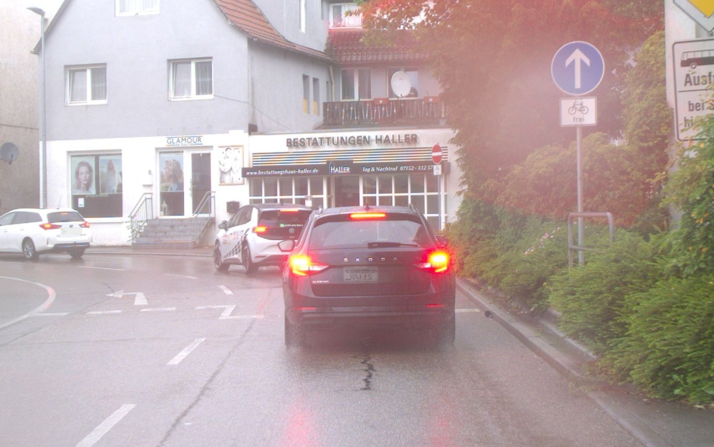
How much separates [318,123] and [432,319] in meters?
41.9

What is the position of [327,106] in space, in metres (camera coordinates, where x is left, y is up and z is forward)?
(1.09, 4.28, 58.01)

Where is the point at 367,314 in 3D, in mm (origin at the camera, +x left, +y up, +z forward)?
(-98, -873, 15121)

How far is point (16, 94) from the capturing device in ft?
184

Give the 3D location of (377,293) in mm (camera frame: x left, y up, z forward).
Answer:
(-199, -670, 15134)

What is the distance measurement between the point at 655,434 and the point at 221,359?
6.05 metres

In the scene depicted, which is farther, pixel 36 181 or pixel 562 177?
pixel 36 181

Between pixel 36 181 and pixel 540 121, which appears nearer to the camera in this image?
pixel 540 121

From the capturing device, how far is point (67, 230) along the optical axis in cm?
4437

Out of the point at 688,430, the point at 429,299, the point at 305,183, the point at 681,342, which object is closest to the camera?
the point at 688,430

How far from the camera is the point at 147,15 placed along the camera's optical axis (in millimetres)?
52566

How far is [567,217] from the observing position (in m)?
19.9

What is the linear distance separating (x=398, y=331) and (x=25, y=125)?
43615 mm

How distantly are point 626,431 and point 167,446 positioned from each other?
3.08 meters

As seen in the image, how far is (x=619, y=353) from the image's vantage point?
1240cm

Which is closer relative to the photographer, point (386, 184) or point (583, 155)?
point (583, 155)

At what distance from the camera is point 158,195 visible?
5236 centimetres

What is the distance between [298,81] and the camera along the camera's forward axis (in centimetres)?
5472

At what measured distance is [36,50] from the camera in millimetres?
58000

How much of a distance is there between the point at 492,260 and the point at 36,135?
35886mm

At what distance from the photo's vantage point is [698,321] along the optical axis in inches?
457

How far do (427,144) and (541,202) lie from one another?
27.4 meters

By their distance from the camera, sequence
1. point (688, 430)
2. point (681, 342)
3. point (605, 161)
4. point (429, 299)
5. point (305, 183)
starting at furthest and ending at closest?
point (305, 183) → point (605, 161) → point (429, 299) → point (681, 342) → point (688, 430)
